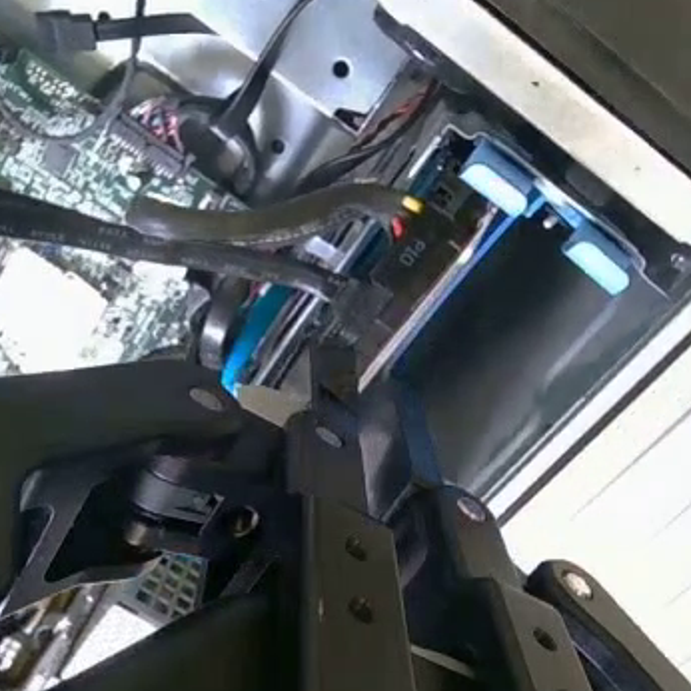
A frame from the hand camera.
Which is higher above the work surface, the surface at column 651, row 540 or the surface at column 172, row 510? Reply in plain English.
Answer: The surface at column 172, row 510 is higher.
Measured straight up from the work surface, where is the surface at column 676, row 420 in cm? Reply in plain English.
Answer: Its height is 0.0 cm.
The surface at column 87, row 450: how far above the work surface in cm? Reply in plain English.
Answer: It's 26.4 cm up.
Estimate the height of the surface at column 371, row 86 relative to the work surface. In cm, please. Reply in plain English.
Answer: It's 9.3 cm up.
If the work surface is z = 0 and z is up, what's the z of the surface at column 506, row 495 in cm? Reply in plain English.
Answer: It's 16.1 cm up.
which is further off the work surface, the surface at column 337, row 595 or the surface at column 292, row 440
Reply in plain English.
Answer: The surface at column 337, row 595 is higher.
